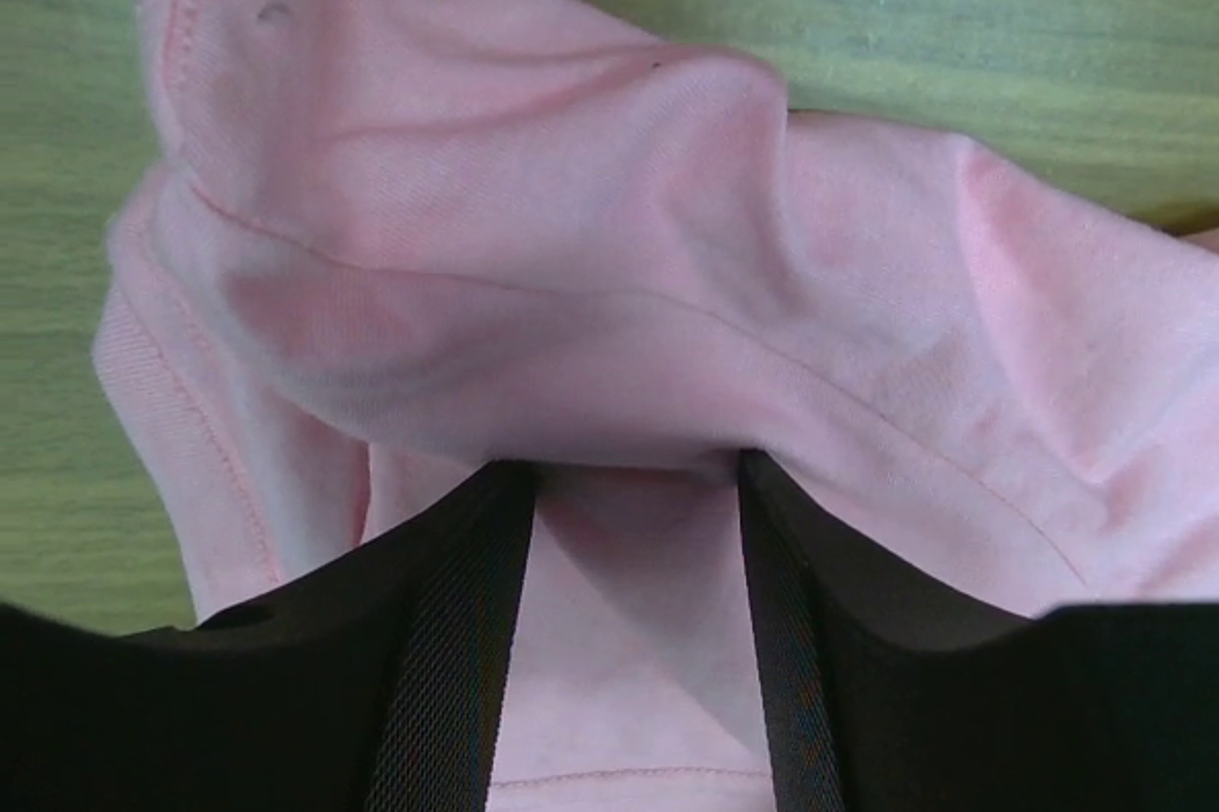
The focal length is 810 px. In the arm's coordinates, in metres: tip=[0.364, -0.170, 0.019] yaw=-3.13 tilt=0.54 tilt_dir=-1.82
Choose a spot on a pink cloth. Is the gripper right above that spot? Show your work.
Pink cloth: pixel (455, 220)
Where the gripper would land: (628, 466)
Gap right in the picture ≈ -0.027 m
Gap up in the picture ≈ 0.046 m
Picture right, in the arm's axes = (cos(yaw), sin(yaw)) = (cos(-3.13), sin(-3.13)) = (-1.000, -0.012)
Picture up, in the arm's axes = (-sin(yaw), cos(yaw)) = (0.012, -1.000)
Move = gap right · picture right + gap up · picture up = -0.027 · (-1.000, -0.012) + 0.046 · (0.012, -1.000) = (0.028, -0.046) m
New position = tip + move = (0.364, -0.170) + (0.028, -0.046) = (0.392, -0.216) m
Distance to move = √(0.028² + (-0.046)²) = 0.054 m
Lined up (within 0.02 m)? 0.054 ≥ 0.02, so no
